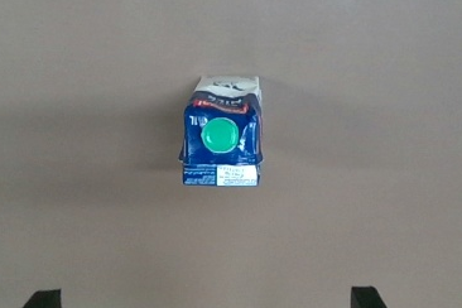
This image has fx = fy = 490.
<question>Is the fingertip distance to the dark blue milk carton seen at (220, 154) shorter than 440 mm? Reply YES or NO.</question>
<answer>YES</answer>
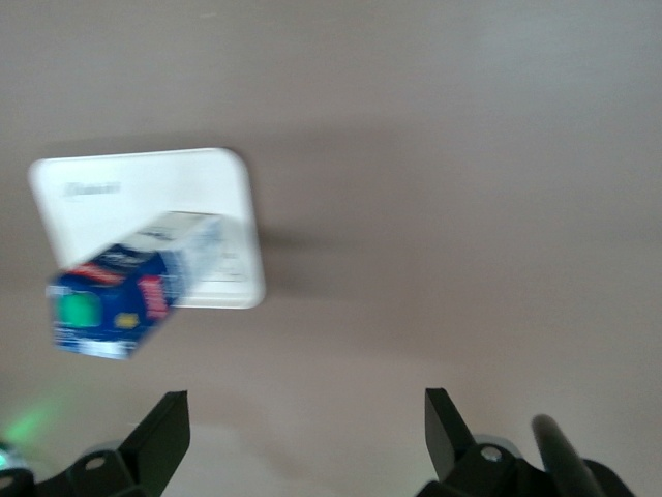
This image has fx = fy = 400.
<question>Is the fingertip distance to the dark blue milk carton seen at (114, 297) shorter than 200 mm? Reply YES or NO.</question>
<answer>NO</answer>
